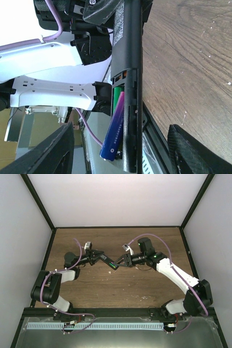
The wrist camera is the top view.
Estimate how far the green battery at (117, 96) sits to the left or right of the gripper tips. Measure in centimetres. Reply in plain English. Best guess: 0.7 centimeters to the left.
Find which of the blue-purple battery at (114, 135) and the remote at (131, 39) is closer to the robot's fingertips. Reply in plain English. My pick is the blue-purple battery.
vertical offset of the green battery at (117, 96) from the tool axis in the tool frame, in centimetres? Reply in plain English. Should be 0.9 centimeters up.
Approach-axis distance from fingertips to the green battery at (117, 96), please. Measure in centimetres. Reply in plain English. About 2.6 centimeters along the axis.
